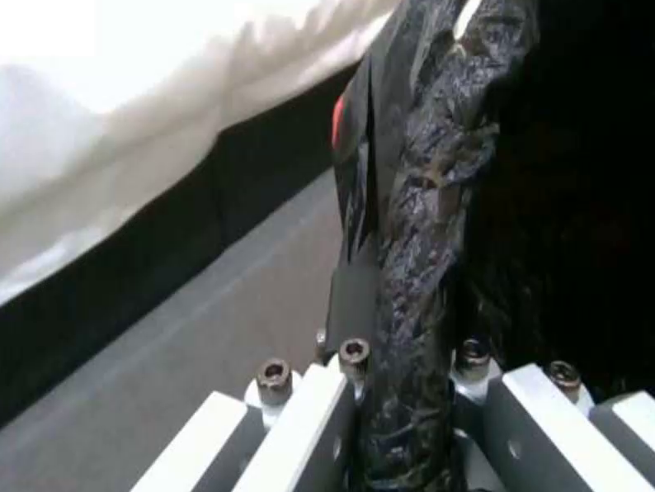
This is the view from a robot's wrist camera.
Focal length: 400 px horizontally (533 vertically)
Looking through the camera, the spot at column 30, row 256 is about 25.8 cm away.
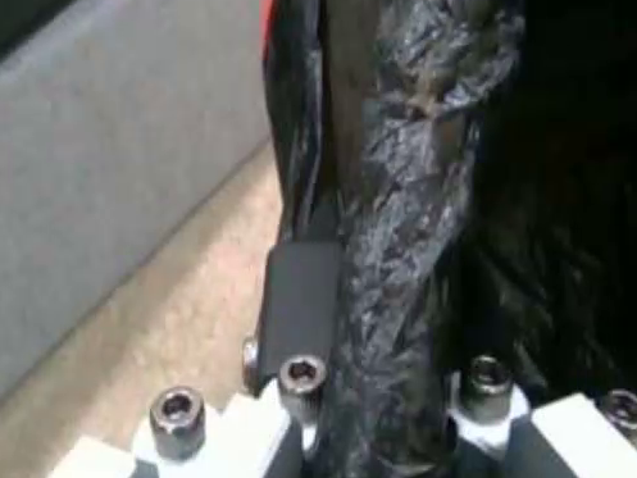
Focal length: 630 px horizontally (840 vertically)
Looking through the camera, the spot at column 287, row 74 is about 14.7 cm away.
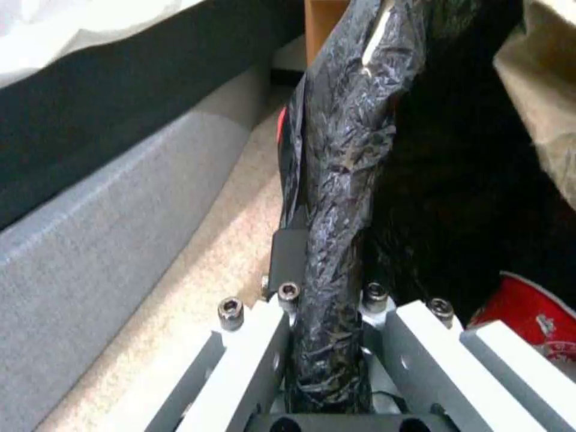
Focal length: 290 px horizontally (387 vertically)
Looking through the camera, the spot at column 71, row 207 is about 37.2 cm away.
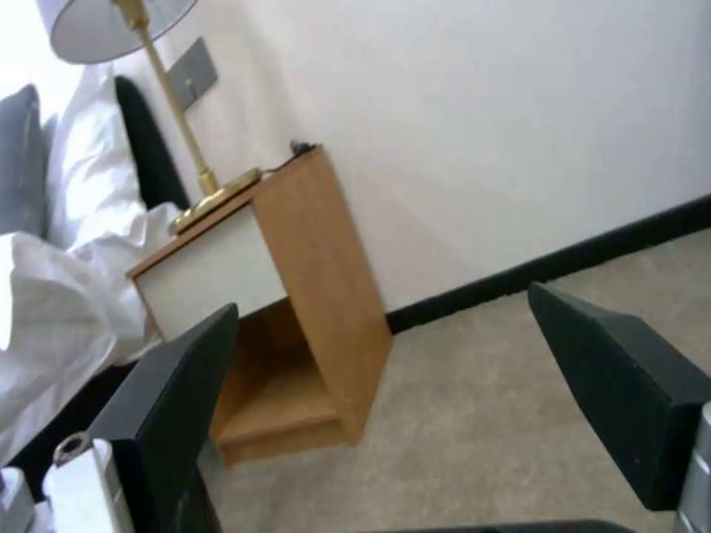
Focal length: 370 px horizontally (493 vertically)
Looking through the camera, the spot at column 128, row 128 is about 101.4 cm away.
